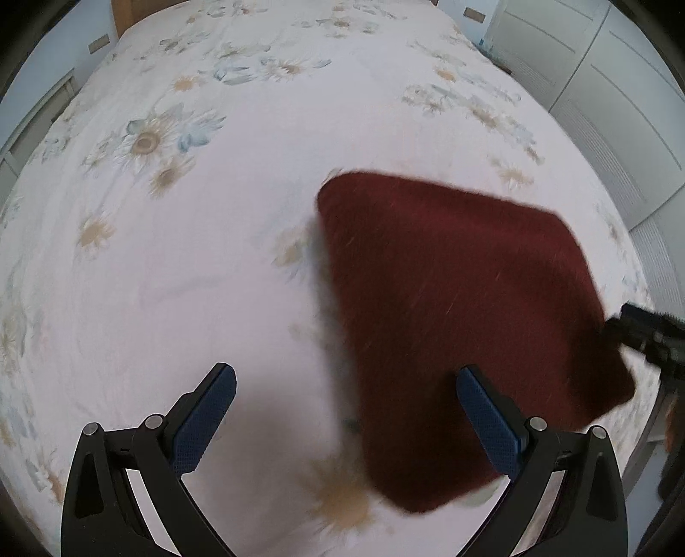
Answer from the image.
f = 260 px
Which sits in front relative to the camera, the spot at pixel [273, 438] or the spot at pixel [260, 139]?
=> the spot at pixel [273, 438]
How far off is the spot at pixel [310, 118] from the bedspread @ [171, 256], in inches?
=> approximately 9 inches
What is the depth value of the bedspread @ [171, 256], in inches?
=> approximately 8 inches
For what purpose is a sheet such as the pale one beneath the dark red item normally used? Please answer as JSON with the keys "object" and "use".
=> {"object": "sheet", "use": "covering a bed"}
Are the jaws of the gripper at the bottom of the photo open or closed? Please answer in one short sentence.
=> The gripper's jaws are open.
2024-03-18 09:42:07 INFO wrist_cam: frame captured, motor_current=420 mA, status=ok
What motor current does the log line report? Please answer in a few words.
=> 420 mA
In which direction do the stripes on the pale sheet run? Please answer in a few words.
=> It is floral, not striped.
